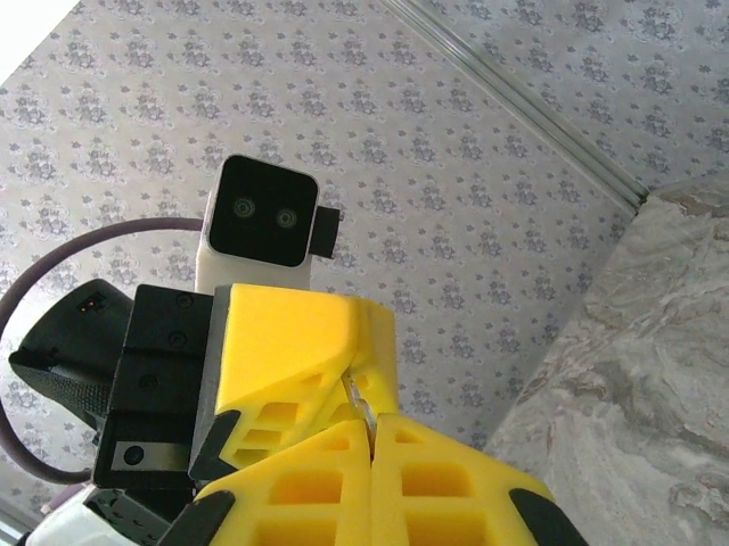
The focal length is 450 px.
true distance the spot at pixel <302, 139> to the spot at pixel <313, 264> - 206 mm
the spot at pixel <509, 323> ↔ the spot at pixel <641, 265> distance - 221 mm
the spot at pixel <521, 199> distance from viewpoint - 782 mm
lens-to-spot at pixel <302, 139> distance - 725 mm
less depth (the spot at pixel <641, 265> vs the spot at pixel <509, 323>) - The spot at pixel <641, 265>
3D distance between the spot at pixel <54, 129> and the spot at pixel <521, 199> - 756 mm
